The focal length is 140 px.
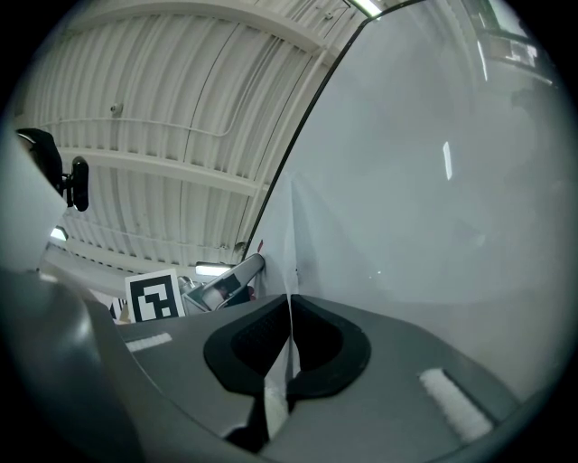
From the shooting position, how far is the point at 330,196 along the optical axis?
0.131m

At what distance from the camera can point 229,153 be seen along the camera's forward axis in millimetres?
1128

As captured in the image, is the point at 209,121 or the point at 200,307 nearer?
the point at 200,307

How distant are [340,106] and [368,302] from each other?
206mm

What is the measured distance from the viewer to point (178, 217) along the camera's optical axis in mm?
1335

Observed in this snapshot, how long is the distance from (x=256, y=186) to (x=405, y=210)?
134.7 centimetres

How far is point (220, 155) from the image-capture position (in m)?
1.117

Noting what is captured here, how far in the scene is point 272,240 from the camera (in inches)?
7.93

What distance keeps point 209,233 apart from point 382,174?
189.2cm

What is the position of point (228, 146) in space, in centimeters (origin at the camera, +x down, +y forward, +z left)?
(-76.1, 108.9, 57.3)

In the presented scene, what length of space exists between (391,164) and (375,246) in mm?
59

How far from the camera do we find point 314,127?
0.537 ft

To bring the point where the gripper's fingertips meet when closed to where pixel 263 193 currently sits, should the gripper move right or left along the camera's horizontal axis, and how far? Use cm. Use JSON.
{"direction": "left", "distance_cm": 26.2}

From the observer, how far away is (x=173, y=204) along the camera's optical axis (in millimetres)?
1229

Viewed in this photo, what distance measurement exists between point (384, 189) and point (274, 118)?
1.387m

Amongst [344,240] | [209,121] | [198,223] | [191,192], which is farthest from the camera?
[198,223]

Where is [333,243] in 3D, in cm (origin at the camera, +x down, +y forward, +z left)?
(1.4, 12.3, -4.0)

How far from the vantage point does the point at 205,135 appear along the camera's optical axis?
0.955 meters

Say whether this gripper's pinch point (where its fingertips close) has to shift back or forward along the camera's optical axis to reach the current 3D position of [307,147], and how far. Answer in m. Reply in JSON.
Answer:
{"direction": "forward", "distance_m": 0.060}

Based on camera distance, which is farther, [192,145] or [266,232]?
[192,145]

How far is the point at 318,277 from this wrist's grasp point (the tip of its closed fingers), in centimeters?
4.0

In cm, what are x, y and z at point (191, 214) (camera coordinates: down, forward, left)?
(-16.6, 137.6, 114.8)

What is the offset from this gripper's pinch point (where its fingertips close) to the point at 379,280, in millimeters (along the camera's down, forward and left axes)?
(-21, -33, -62)

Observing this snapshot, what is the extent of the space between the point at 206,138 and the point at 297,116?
867 mm

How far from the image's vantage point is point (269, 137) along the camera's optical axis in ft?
3.752

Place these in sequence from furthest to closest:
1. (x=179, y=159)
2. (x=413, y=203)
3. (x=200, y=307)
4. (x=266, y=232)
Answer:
(x=179, y=159) → (x=266, y=232) → (x=200, y=307) → (x=413, y=203)

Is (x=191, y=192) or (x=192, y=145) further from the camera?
(x=191, y=192)
